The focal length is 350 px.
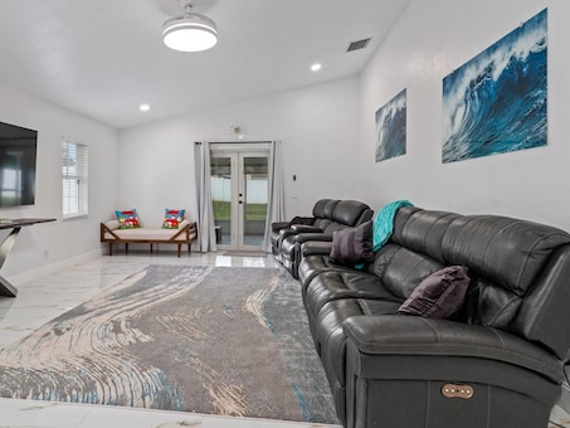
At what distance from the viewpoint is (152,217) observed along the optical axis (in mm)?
6820

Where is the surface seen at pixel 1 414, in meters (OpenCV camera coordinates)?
(-1.46, 1.04, 1.69)

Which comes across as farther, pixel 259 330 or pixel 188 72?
pixel 188 72

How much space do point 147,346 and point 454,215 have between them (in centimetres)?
233

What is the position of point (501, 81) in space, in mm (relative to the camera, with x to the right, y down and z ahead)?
(1444, -907, 2563)

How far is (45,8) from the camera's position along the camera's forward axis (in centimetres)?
247

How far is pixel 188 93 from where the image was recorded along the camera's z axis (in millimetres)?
5472

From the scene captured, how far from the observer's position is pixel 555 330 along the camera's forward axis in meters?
1.58

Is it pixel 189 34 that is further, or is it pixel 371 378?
pixel 189 34

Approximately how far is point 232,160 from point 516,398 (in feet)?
19.7

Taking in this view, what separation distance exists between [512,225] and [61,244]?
534 centimetres

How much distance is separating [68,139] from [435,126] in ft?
16.1

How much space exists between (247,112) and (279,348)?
16.6 ft

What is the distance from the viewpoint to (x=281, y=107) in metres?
6.72

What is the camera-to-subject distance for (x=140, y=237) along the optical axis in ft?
20.1

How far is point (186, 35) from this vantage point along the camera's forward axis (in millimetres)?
2800

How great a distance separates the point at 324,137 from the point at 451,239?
471cm

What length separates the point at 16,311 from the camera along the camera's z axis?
10.2 feet

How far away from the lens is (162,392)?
199 centimetres

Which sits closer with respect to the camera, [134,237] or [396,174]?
[396,174]

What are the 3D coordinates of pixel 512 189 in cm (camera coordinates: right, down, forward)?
(145, -17, 248)

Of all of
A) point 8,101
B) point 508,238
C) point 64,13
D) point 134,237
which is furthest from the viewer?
point 134,237

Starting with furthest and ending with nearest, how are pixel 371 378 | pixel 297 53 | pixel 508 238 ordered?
pixel 297 53 → pixel 508 238 → pixel 371 378
